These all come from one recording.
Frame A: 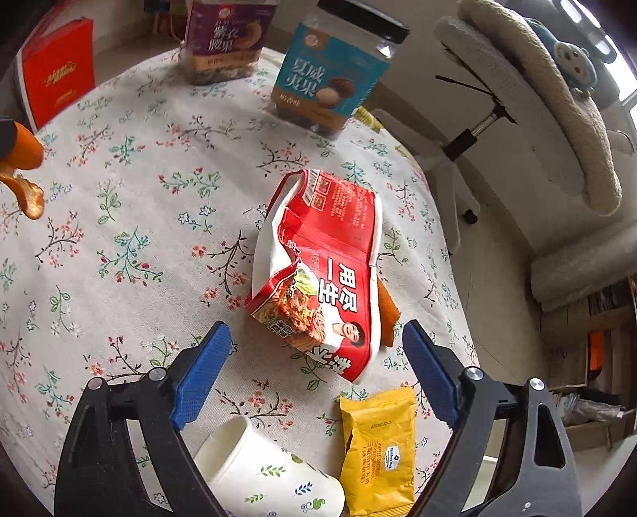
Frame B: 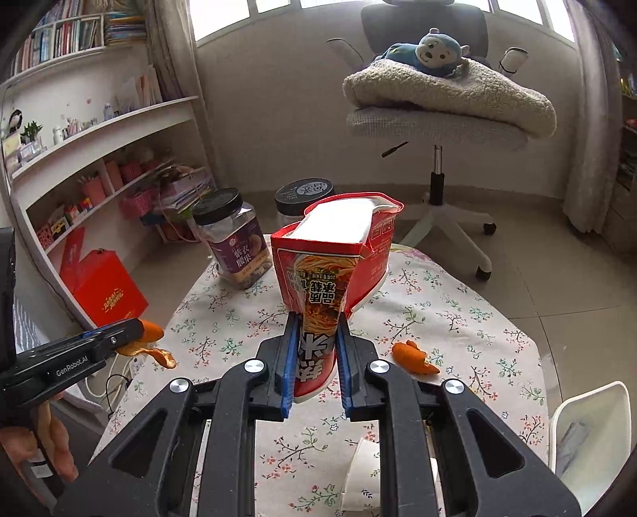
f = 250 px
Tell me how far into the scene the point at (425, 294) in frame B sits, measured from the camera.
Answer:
Close to 36.9 centimeters.
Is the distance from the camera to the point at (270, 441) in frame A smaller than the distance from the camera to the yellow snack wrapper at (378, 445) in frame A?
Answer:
yes
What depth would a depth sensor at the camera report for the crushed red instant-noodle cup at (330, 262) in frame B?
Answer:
Around 9.2 centimeters.
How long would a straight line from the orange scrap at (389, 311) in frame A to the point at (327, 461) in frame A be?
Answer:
approx 12.9 centimeters
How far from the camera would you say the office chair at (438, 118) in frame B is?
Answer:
Maybe 43.4 centimeters.
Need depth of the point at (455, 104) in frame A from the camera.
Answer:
It's roughly 77.6 centimeters from the lens.
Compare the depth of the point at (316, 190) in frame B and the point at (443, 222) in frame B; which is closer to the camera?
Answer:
It looks like the point at (316, 190) in frame B is nearer.
